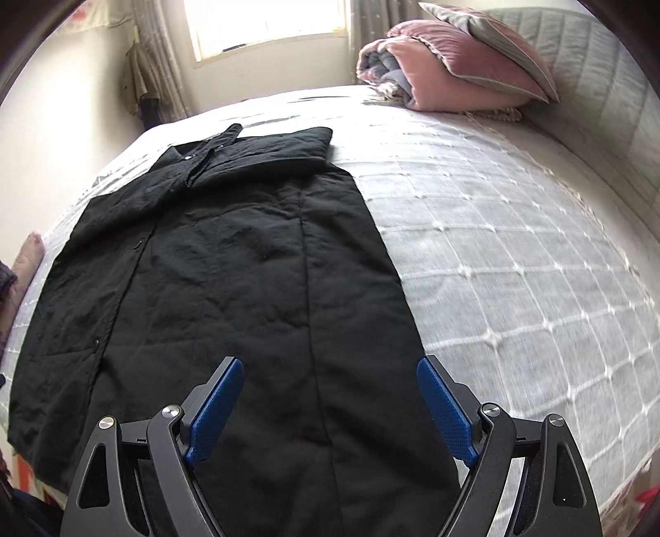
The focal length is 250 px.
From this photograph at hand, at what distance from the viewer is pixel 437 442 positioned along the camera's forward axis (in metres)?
0.119

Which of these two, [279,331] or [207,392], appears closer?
[207,392]

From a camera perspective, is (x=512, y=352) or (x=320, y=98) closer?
(x=512, y=352)

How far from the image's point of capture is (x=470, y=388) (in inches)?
6.17

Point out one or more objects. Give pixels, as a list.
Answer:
- padded headboard [610,103]

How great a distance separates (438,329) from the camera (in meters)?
0.190

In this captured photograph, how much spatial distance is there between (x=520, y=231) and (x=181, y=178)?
49.0 cm

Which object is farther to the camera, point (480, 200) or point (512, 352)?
point (480, 200)

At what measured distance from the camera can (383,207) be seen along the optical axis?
0.966ft

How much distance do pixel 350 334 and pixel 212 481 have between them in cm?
13.5

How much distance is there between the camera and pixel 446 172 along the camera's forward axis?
1.147 ft

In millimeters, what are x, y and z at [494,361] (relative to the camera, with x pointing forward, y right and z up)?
(166, 129, -56)

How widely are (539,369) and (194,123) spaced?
144.5 centimetres

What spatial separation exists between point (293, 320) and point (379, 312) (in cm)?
6.3

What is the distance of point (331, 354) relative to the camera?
163mm

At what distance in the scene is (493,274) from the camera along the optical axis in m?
0.217

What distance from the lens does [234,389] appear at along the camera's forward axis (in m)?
0.104

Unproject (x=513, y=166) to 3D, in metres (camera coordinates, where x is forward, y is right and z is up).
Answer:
(0.369, 0.366, 0.248)
